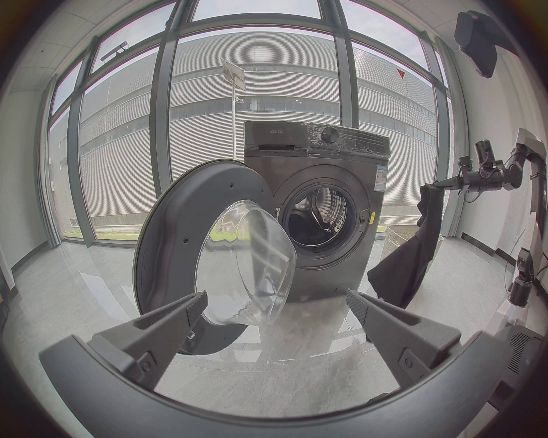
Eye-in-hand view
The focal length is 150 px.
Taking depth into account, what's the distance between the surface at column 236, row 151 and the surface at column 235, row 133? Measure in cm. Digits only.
13.9

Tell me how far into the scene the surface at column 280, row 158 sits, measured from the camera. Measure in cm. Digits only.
48.3

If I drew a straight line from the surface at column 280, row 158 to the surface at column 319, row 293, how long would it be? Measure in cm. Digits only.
68.7

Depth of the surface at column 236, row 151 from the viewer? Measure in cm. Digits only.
106.1

